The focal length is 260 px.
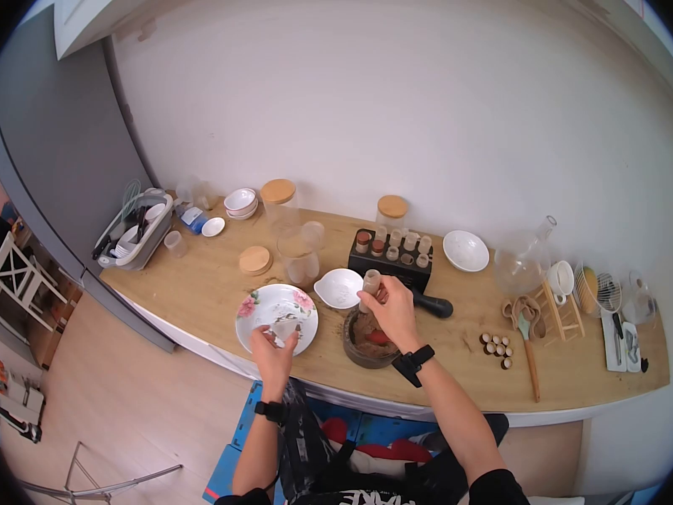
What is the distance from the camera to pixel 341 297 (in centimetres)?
66.1

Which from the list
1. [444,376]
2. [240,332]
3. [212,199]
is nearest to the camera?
[444,376]

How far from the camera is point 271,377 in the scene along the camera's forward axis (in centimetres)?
40.0

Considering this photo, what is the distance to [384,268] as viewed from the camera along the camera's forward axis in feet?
2.08

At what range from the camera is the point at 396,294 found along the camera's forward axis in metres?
0.41

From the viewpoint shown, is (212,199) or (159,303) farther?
(212,199)

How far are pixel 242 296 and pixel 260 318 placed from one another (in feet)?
0.29

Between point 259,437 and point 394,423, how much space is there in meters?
0.82

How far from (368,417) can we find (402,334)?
2.669 feet

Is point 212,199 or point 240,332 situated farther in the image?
point 212,199

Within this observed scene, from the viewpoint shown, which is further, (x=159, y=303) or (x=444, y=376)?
(x=159, y=303)

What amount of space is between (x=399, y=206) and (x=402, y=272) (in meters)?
0.18

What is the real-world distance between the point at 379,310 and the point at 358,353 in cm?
11.5

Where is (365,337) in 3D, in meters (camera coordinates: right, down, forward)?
(0.064, 0.186, 0.542)

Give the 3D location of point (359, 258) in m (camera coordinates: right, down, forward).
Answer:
(0.058, 0.015, 0.646)

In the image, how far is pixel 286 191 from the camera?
0.70 meters

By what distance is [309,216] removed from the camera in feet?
2.75

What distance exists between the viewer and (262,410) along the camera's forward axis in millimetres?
353

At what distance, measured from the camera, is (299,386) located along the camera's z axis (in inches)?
23.99

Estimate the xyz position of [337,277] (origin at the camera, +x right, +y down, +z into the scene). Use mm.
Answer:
(2, 64, 662)

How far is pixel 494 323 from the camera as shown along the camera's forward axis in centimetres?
58.3

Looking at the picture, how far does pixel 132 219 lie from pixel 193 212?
33.0 cm

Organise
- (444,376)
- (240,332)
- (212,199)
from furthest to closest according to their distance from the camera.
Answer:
1. (212,199)
2. (240,332)
3. (444,376)
